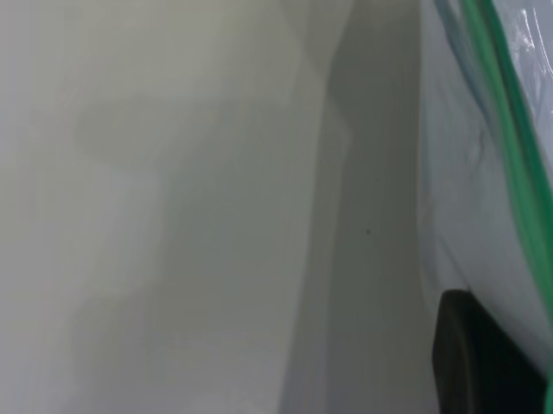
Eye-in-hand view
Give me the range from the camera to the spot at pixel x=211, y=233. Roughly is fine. About 22 cm.
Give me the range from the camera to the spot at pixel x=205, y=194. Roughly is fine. About 23 cm.
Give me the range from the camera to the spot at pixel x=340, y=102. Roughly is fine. About 27 cm.
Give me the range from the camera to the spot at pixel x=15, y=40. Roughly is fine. About 25 cm.
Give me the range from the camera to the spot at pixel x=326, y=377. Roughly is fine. About 20 cm.
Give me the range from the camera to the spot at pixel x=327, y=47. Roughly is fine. About 28 cm.
